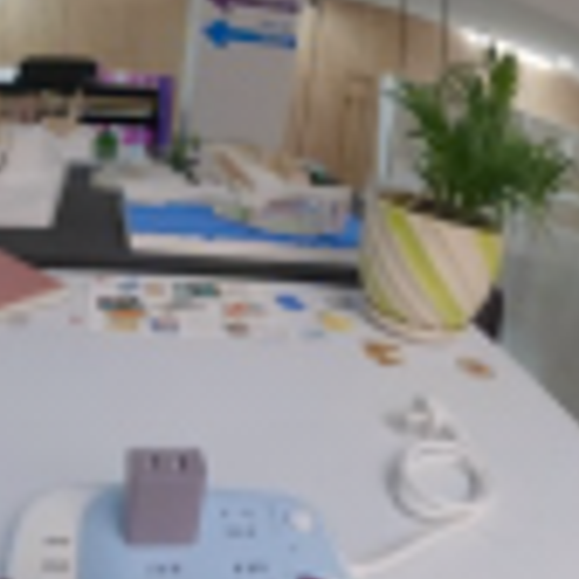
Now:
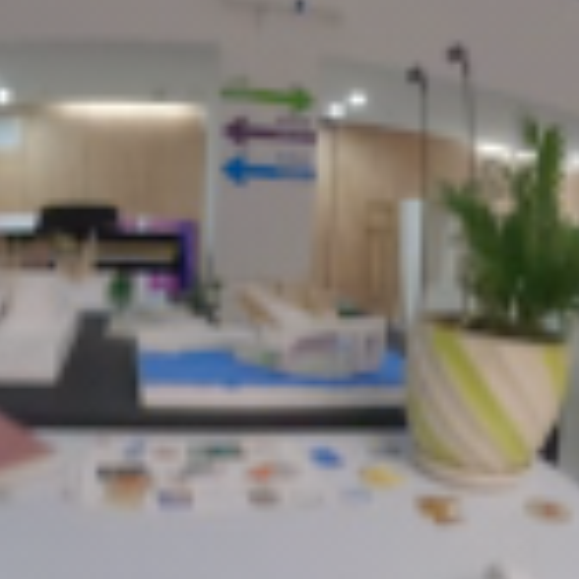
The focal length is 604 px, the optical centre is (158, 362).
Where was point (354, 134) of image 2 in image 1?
[340, 8]
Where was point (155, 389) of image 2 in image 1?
[140, 236]
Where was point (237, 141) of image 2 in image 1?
[221, 5]
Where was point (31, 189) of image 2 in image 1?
[9, 42]
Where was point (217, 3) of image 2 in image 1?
out of view
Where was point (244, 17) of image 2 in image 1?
out of view
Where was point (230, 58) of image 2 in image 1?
out of view
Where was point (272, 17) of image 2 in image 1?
out of view
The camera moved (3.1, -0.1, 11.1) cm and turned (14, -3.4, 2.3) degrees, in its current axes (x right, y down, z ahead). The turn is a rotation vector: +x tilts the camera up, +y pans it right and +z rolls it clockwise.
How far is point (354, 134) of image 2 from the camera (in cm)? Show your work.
Match in image 1: (340, 8)
Lens distortion: too large to triangulate
Depth ≈ 532.3 cm
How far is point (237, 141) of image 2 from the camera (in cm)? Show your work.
Match in image 1: (221, 5)
Lens distortion: too large to triangulate
Depth ≈ 354.6 cm
